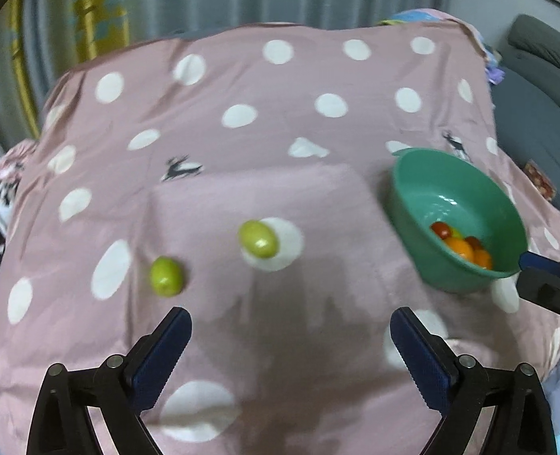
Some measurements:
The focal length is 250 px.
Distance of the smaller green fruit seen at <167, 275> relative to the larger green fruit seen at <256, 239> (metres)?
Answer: 0.096 m
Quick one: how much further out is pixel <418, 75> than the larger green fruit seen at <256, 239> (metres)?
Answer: 0.220 m
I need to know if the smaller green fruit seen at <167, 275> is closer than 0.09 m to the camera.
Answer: No
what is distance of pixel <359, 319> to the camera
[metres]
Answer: 0.212 m
